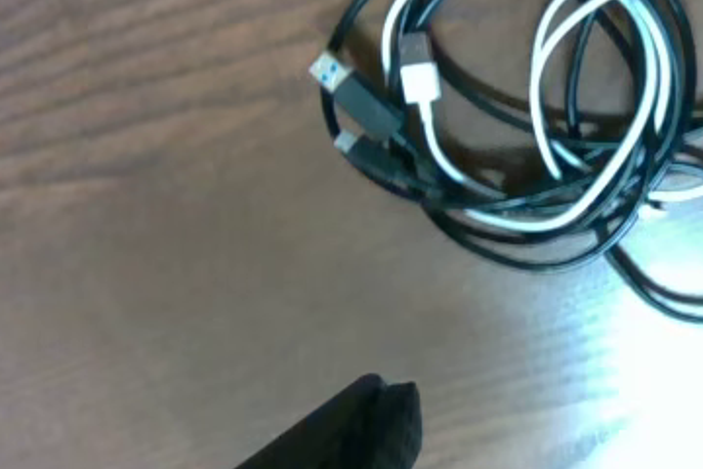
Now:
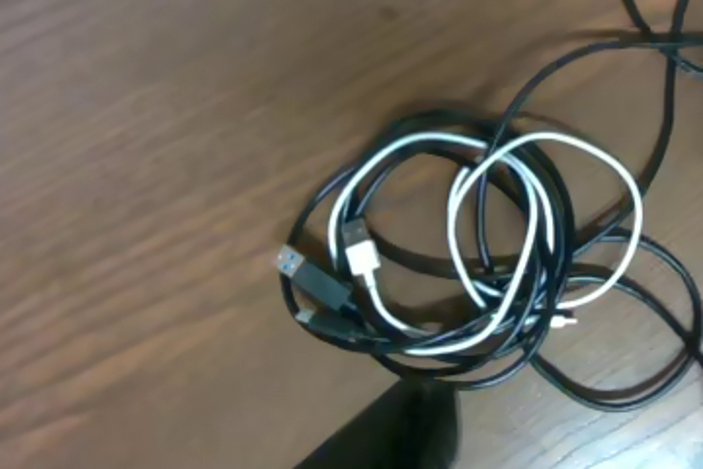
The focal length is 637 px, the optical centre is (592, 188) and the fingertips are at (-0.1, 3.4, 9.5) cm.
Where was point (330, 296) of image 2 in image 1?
[377, 125]
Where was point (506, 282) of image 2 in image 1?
[594, 157]
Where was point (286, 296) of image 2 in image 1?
[325, 111]
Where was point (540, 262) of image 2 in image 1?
[641, 141]
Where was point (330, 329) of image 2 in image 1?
[375, 166]
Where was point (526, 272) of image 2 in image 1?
[625, 159]
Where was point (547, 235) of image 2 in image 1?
[658, 112]
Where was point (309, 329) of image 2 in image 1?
[350, 160]
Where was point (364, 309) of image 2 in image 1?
[416, 148]
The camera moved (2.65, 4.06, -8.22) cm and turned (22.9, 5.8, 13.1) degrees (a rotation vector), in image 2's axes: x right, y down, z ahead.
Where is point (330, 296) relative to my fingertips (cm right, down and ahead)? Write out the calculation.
Match in image 1: (377, 125)
Lens distortion: small
Without the rotation = (377, 125) rotated by (-22.9, -5.8, -13.1) degrees = (308, 452)
Shift in y = 452 - 296 = 156 px
Pixels from centre = 452 - 188 = 264 px
Depth = (focal length * move down - pixels from centre * move ahead) / shift = (637 * 4.06 - 264 * (-8.22)) / 156 = (2586.22 - (-2170.08)) / 156 = 4756.3 / 156 = 30.5 cm
Right of the camera = (x - centre x) * depth / focal length = (330 - 592) * 30.5 / 637 = -12.5 cm
Down from the camera = (y - centre y) * depth / focal length = (296 - 188) * 30.5 / 637 = 5.2 cm
Offset = (right, down, depth) - fingertips = (-12.5, 5.2, 30.5) - (-0.1, 3.4, 9.5) = (-12.4, 1.8, 21.0) cm
Would the fingertips close on that exact spot? no
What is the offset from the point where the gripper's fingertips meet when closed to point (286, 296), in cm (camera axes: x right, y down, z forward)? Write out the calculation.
Match in image 1: (325, 111)
Lens distortion: small
Without the rotation = (325, 111) rotated by (-22.9, -5.8, -13.1) degrees = (247, 451)
Shift in y = 451 - 296 = 155 px
Pixels from centre = 451 - 188 = 263 px
Depth = (focal length * move down - pixels from centre * move ahead) / shift = (637 * 4.06 - 263 * (-8.22)) / 155 = (2586.22 - (-2161.86)) / 155 = 4748.08 / 155 = 30.6 cm
Right of the camera ~ -14.9 cm
Down from the camera ~ 5.2 cm
Offset = (right, down, depth) - fingertips = (-14.9, 5.2, 30.6) - (-0.1, 3.4, 9.5) = (-14.8, 1.8, 21.1) cm
Would the fingertips close on that exact spot? no
